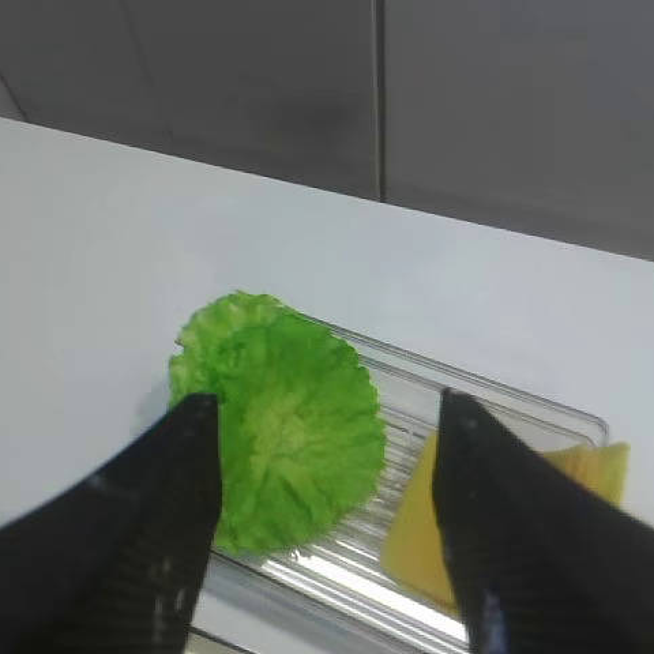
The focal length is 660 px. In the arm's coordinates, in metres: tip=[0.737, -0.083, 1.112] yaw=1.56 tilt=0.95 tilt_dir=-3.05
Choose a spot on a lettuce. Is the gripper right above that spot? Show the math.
Lettuce: at (278, 421)
Spot straight below the gripper: (395, 627)
Gap right in the image ≈ -0.054 m
Gap up in the image ≈ 0.092 m
Image right, in the arm's axes = (cos(yaw), sin(yaw)) = (cos(1.56), sin(1.56)) = (0.011, 1.000)
Image up, in the arm's axes = (-sin(yaw), cos(yaw)) = (-1.000, 0.011)
Move = gap right · image right + gap up · image up = -0.054 · (0.011, 1.000) + 0.092 · (-1.000, 0.011) = (-0.093, -0.053) m
Goal = tip + move = (0.737, -0.083) + (-0.093, -0.053) = (0.644, -0.136) m
Distance to move = √((-0.093)² + (-0.053)²) = 0.107 m
Lined up (within 0.02 m)? 0.107 ≥ 0.02, so no
